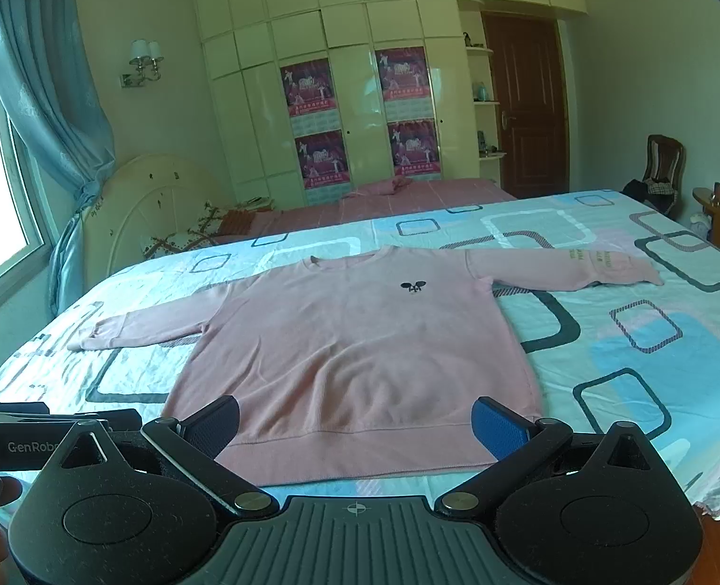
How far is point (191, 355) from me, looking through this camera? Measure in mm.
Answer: Approximately 521 mm.
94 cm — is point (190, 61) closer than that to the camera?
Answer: No.
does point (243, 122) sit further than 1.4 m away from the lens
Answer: Yes.
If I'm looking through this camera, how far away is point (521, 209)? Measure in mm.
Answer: Approximately 888 mm.
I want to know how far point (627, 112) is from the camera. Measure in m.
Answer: Approximately 2.012 m.
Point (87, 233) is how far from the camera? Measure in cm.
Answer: Approximately 110.4 cm.
